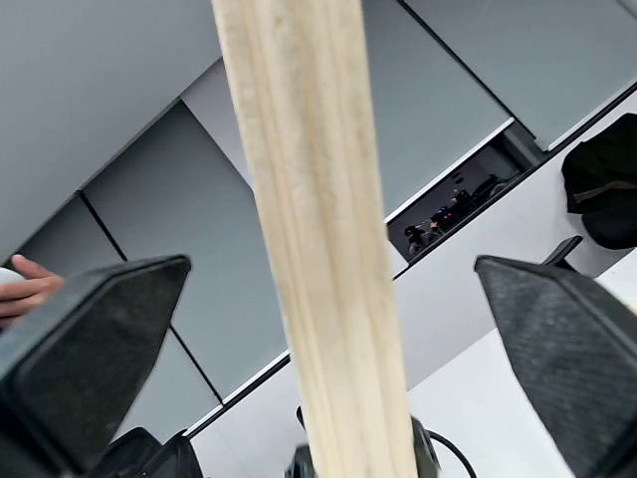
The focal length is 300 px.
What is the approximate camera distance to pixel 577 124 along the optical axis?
181.2 centimetres

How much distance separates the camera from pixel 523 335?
0.245 ft

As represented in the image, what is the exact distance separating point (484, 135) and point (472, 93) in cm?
28.8

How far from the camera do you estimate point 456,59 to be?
6.386 feet

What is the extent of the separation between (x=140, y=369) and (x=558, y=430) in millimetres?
94

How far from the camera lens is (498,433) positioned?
521mm

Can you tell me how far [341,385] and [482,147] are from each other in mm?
2167

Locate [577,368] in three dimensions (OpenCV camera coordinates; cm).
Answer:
(5.0, 2.3, 6.0)

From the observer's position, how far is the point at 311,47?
82 millimetres

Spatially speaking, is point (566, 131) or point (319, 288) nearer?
point (319, 288)

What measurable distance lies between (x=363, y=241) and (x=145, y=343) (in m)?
0.06

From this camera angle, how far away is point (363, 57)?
8.8 cm

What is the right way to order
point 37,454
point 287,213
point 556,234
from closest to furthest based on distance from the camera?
1. point 37,454
2. point 287,213
3. point 556,234

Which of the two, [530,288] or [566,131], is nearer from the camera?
[530,288]

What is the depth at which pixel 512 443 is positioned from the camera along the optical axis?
0.48 meters

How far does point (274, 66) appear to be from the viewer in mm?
82

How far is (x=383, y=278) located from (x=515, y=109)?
230.3 centimetres

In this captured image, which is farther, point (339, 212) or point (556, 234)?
point (556, 234)

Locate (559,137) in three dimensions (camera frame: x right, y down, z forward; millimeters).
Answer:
(1421, -696, 1827)

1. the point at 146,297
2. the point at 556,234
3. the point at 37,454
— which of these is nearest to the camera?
the point at 37,454

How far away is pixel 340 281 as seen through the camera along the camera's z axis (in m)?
0.09

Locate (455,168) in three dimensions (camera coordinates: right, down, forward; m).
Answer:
(0.823, -0.530, 1.906)

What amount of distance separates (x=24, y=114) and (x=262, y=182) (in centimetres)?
190.8
